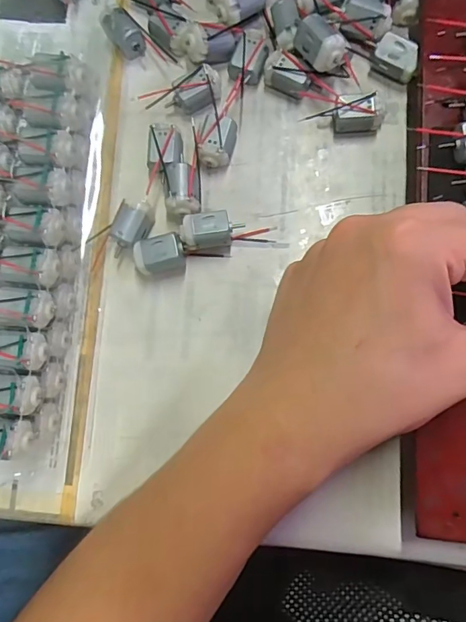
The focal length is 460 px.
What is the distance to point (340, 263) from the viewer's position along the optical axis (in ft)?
0.573

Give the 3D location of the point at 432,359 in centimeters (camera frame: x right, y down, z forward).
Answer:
(7.1, 1.7, 16.3)

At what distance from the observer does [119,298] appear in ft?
0.870

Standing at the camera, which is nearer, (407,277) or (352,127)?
(407,277)

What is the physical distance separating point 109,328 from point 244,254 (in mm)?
89

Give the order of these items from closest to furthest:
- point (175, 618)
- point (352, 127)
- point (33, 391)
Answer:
point (175, 618) → point (33, 391) → point (352, 127)

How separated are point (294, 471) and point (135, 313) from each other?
5.40 inches

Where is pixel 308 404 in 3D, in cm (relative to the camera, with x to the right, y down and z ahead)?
(2.7, 3.4, 16.6)

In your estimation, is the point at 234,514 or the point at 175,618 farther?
the point at 175,618

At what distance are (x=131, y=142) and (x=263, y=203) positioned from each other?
0.090 metres

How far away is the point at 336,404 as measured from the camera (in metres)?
0.163

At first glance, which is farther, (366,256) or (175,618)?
(175,618)

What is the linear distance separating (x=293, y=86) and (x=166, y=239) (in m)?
0.117

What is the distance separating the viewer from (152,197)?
0.268 m

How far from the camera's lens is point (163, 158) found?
0.258 meters

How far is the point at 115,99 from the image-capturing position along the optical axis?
0.281 meters

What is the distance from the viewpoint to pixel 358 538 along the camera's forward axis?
0.233 meters

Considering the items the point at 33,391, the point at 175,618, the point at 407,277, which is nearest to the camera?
the point at 407,277

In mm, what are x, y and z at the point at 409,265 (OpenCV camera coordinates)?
(61, -16, 159)

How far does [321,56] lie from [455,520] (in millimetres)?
242

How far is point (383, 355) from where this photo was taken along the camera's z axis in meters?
0.160

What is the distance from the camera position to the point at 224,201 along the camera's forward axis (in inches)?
10.57
